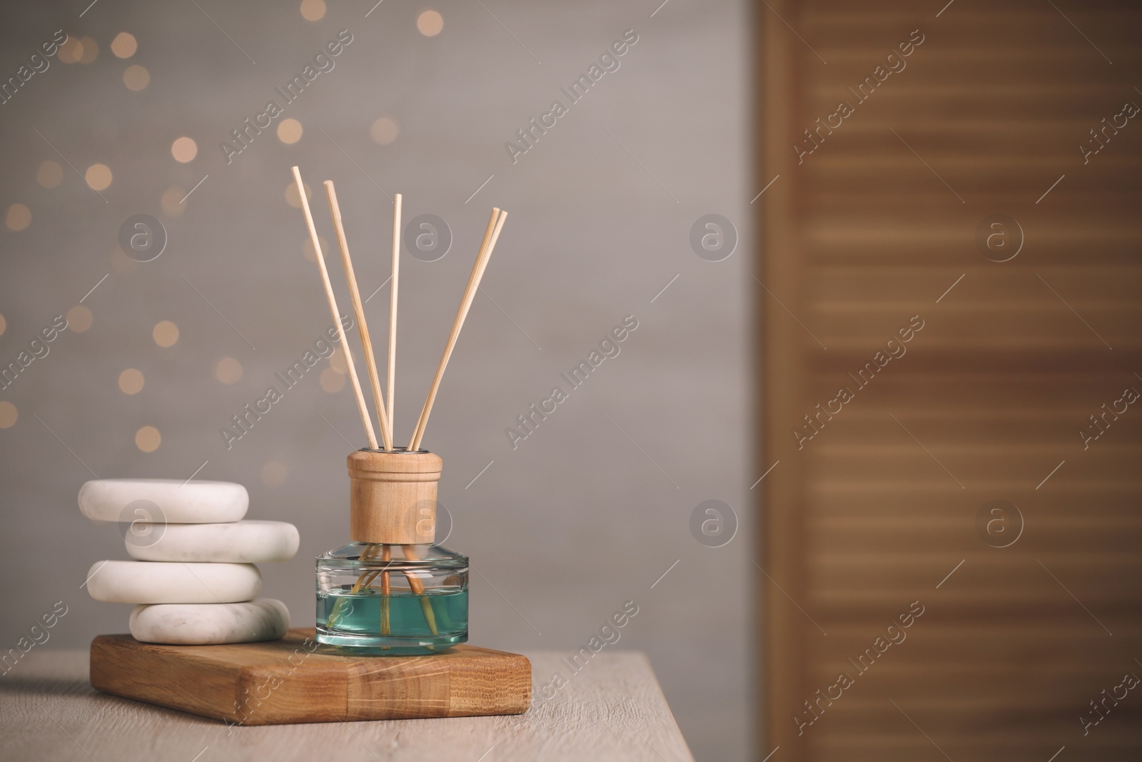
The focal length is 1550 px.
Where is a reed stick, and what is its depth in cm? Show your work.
Location: (335, 313)
Endpoints: (294, 167), (374, 448)
Size in pixels = √((374 - 294)² + (448 - 167)²) = 292 px
Actual size ≈ 14.5 cm
Distance = focal length × actual size / size in pixels = 1550 × 14.5 / 292 = 77.0 cm
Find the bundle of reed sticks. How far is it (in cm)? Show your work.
Location: (371, 366)
Endpoints: (385, 633), (395, 194)
Size in pixels = √((395 - 385)² + (633 - 194)²) = 439 px
Actual size ≈ 22.1 cm
Distance = focal length × actual size / size in pixels = 1550 × 22.1 / 439 = 78.0 cm
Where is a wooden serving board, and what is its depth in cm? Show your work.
Location: (311, 681)
Endpoints: (91, 670), (530, 688)
Size in pixels = √((530 - 91)² + (688 - 670)²) = 439 px
Actual size ≈ 20.4 cm
Distance = focal length × actual size / size in pixels = 1550 × 20.4 / 439 = 72.0 cm
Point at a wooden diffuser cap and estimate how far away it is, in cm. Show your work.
Location: (393, 496)
Endpoints: (388, 544), (397, 450)
Size in pixels = √((397 - 388)² + (544 - 450)²) = 94 px
Actual size ≈ 4.5 cm
Distance = focal length × actual size / size in pixels = 1550 × 4.5 / 94 = 74.2 cm
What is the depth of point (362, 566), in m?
0.741
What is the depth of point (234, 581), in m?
0.776
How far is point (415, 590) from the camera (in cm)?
74.3
